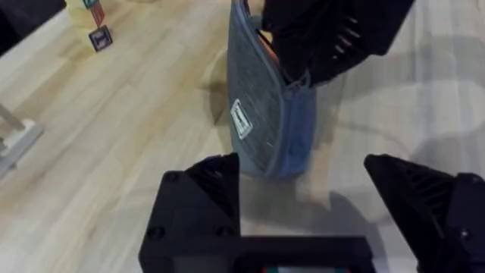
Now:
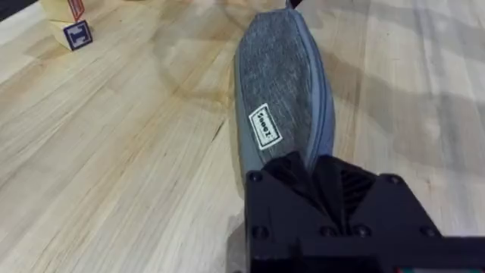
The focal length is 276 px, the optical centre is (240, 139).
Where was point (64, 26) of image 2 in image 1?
[89, 32]
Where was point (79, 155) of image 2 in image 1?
[107, 139]
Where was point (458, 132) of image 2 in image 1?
[434, 112]
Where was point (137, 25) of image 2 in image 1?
[149, 25]
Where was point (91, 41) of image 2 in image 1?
[111, 42]
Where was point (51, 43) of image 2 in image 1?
[79, 46]
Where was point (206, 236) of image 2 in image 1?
hidden
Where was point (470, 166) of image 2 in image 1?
[440, 142]
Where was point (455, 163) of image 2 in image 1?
[425, 140]
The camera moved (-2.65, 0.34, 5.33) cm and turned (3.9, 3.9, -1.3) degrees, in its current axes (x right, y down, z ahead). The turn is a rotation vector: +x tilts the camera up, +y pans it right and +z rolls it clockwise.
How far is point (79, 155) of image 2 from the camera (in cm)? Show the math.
In image 1: (107, 139)
Lens distortion: small
With the camera's turn undone = (107, 139) rotated by (-3.9, -3.9, 1.3) degrees = (83, 155)
Parallax in x = 83 − 79 = 4 px, too small to triangulate
Estimated depth ≈ 24.5 cm
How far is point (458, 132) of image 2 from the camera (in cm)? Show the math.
In image 1: (434, 112)
Lens distortion: small
With the camera's turn undone = (434, 112) rotated by (-3.9, -3.9, 1.3) degrees = (407, 136)
Parallax in x = 407 − 458 = -51 px
Pixels from centre = 407 − 240 = 167 px
Depth = (focal length × move right − pixels from centre × move ahead) / parallax = (276 × (-2.65) − 167 × 5.33) / (-51) = (-731.4 − 890.11) / (-51) = -1621.51 / (-51) = 31.8 cm
